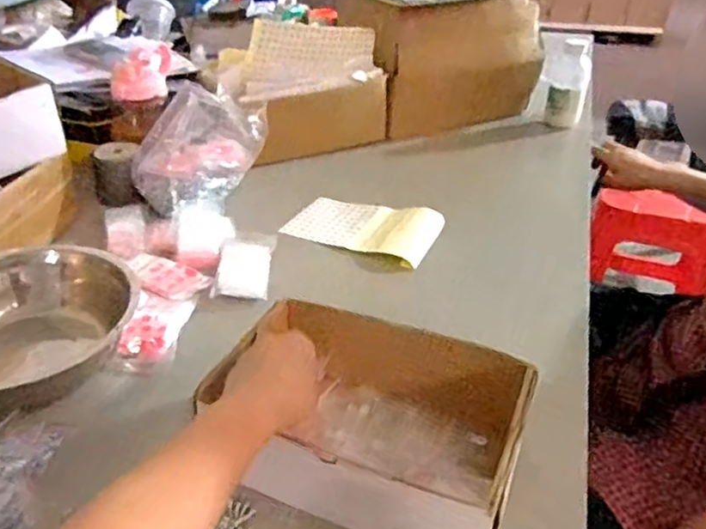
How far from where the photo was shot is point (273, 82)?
111.5cm

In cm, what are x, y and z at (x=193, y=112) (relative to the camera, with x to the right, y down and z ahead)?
(-24.6, -23.6, 100.1)

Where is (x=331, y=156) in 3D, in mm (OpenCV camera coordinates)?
(-42, -206, 1262)

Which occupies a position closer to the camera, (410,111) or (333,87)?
(333,87)

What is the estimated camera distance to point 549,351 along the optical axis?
2.421ft

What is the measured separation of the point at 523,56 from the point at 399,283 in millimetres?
722

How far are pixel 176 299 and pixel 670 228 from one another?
1.502 m

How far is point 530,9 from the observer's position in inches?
51.90

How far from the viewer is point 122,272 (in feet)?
2.396

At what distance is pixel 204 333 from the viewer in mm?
752

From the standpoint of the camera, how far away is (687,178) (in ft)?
3.854

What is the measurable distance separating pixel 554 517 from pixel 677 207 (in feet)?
5.076

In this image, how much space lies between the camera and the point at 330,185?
1.262 m

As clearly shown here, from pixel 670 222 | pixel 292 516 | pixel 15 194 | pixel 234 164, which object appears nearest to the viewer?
pixel 292 516

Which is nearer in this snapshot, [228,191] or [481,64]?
[228,191]

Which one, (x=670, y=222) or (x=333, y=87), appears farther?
(x=670, y=222)

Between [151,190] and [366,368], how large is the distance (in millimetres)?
523

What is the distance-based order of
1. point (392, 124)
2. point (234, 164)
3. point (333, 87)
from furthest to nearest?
point (392, 124), point (333, 87), point (234, 164)

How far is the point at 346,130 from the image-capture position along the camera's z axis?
124.5cm

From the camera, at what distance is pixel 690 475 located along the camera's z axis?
85.4 centimetres

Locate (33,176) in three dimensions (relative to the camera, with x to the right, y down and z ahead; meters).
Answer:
(-0.435, -0.120, 0.863)

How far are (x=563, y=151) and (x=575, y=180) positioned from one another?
0.071 meters

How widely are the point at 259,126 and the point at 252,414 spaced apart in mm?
685
